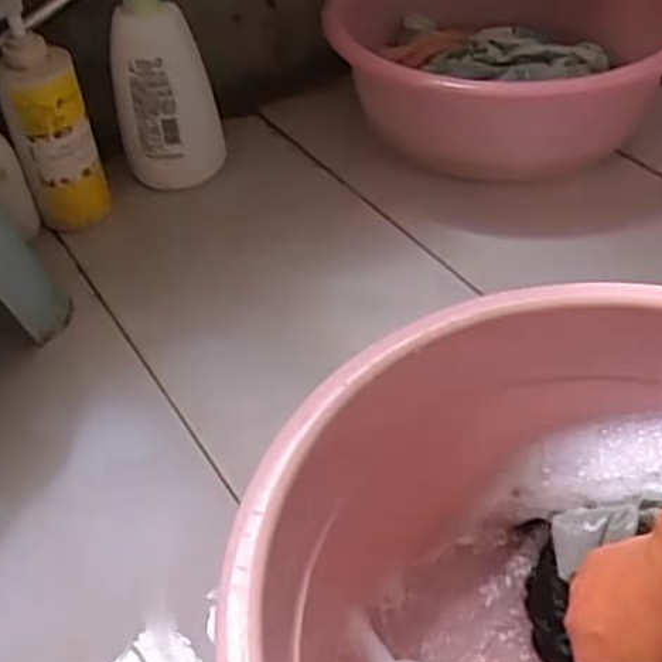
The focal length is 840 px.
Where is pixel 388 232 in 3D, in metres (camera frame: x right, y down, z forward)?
(0.058, -0.100, 0.858)

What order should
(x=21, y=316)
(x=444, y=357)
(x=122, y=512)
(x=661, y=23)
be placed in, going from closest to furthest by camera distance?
(x=444, y=357) → (x=122, y=512) → (x=21, y=316) → (x=661, y=23)

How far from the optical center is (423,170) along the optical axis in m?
0.905

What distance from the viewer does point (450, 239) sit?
0.846 metres

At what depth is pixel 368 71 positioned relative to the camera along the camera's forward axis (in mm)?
810

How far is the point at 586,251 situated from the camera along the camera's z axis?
2.731 ft

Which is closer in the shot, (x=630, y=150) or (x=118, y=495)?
(x=118, y=495)

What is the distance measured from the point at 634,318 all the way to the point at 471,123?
13.98 inches

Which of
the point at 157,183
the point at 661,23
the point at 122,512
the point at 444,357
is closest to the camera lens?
the point at 444,357

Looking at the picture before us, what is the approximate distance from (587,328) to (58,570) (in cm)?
40.9

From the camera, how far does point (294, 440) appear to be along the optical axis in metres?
0.466

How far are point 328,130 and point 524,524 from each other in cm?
54.8

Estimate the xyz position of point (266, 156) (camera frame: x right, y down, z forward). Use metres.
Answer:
(-0.073, -0.199, 0.952)

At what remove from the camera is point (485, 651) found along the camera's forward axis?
1.772 feet

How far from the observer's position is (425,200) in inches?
34.28

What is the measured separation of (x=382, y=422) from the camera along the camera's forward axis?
52.3 centimetres

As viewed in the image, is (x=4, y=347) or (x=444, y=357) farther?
(x=4, y=347)

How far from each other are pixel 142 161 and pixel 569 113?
437 millimetres

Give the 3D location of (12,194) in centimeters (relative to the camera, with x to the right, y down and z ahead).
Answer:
(-31.3, -13.4, 81.5)

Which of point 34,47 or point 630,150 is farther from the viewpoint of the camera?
point 630,150

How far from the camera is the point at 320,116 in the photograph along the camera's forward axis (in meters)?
0.996

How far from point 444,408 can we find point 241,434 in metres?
0.219

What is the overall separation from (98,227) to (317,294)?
248 mm
